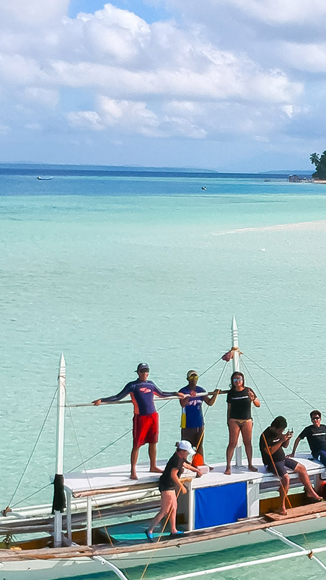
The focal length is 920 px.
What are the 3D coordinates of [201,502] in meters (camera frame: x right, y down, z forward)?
(0.51, 2.85, 12.13)

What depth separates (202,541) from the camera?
38.9 ft

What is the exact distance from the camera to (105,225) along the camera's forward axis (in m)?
79.6

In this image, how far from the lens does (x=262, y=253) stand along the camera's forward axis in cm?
5449

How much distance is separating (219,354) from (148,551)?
49.5 feet

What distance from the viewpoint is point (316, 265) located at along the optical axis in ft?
160

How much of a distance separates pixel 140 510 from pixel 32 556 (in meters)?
2.31

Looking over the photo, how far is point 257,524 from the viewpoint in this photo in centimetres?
1217

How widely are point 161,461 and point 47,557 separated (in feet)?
17.4

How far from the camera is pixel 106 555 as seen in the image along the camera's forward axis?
1127 cm

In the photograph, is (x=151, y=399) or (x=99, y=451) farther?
(x=99, y=451)

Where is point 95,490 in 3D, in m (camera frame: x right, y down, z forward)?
(-0.90, 2.67, 12.09)

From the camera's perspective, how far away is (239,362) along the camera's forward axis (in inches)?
895

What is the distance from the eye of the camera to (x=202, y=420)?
13.5 metres

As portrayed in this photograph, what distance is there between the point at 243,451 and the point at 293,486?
13.2 ft

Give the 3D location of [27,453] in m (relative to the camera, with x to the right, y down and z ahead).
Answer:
(-2.60, 3.15, 17.54)

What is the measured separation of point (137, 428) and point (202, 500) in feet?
5.88

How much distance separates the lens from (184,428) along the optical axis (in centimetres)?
1344

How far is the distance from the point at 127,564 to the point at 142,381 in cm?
298
